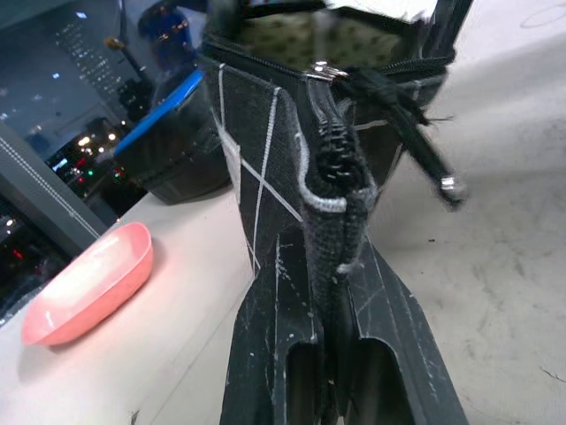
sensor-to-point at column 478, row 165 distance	8.9 inches
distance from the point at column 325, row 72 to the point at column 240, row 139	2.2 inches
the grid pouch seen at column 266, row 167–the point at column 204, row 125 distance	11.5 inches
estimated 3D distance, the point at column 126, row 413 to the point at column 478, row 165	10.8 inches
